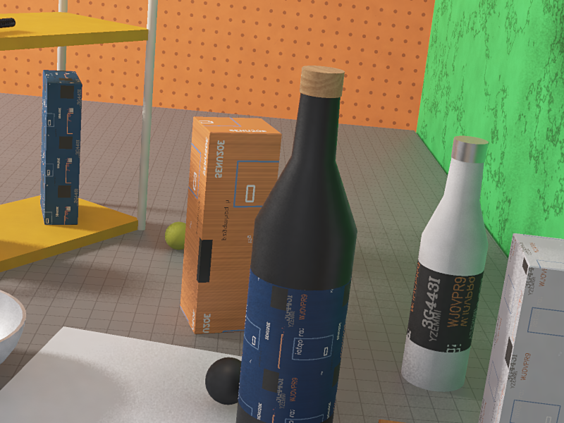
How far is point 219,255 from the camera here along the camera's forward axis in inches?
35.23

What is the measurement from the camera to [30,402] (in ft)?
2.50

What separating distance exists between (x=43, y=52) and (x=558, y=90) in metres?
2.38

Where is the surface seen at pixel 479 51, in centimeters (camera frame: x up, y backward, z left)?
(25.8, -149.2, -31.9)

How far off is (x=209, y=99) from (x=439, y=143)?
1479 mm

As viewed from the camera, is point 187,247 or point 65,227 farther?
point 65,227

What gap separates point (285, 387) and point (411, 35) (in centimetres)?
235.8

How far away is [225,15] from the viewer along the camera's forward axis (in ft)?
9.84

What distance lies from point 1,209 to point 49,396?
46.0cm

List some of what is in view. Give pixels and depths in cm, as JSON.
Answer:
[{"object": "bottle", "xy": [300, 272], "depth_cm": 65.0}, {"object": "ball", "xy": [175, 235], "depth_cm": 111.6}]

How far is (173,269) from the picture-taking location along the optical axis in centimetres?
107.2

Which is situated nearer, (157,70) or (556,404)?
(556,404)

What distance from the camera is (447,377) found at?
846mm

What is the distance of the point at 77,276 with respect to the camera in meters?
1.02

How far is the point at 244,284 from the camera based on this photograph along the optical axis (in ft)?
3.00

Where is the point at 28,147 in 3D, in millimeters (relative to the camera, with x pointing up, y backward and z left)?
(105, -1522, 417)

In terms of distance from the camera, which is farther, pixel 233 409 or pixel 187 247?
pixel 187 247

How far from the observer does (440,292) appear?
0.82m
